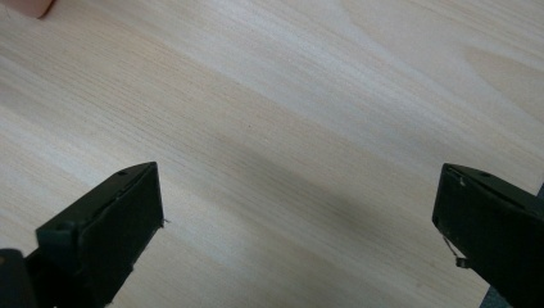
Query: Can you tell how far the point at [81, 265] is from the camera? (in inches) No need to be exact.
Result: 2 in
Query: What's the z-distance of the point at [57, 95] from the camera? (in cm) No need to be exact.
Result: 14 cm
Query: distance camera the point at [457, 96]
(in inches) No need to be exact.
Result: 5 in
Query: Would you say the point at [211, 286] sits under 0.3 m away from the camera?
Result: yes
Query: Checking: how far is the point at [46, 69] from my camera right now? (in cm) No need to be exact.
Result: 14 cm
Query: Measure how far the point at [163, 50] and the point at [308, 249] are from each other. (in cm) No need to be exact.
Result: 12 cm
